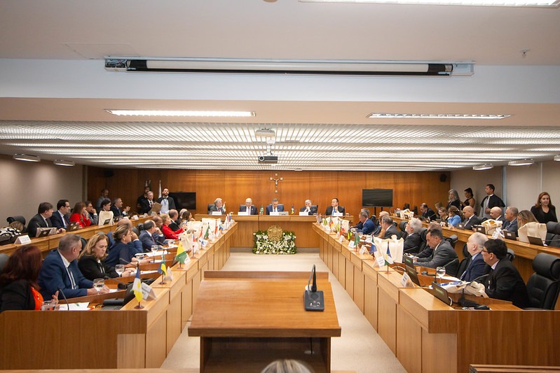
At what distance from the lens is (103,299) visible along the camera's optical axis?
3.51m

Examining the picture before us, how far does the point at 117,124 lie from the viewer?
20.0 feet

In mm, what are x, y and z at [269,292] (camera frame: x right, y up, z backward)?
(-56, -566, -2160)

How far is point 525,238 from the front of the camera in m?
6.29

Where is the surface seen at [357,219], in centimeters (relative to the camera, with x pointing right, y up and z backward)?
(306, -131, -1612)

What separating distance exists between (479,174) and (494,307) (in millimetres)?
12902

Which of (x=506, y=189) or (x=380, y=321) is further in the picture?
(x=506, y=189)

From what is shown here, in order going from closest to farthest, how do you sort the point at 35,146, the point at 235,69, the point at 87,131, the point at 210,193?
the point at 235,69, the point at 87,131, the point at 35,146, the point at 210,193

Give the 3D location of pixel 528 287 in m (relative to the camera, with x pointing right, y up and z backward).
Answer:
(2.34, -0.95, -3.81)

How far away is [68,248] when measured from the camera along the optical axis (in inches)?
143

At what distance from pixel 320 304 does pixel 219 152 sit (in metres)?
8.13

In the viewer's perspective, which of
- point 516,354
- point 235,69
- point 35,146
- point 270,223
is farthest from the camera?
point 270,223

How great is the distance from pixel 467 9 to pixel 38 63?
3.64 m

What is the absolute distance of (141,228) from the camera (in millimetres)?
7266

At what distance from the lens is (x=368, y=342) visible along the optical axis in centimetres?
463

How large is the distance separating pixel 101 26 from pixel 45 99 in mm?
1370

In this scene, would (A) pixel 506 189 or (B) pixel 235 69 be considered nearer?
(B) pixel 235 69

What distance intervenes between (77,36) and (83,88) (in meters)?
0.73

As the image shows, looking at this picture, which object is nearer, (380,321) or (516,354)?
(516,354)

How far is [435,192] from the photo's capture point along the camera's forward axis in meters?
16.6

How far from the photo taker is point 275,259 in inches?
420

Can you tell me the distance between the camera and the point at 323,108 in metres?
4.18

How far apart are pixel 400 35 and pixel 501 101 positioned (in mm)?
1532
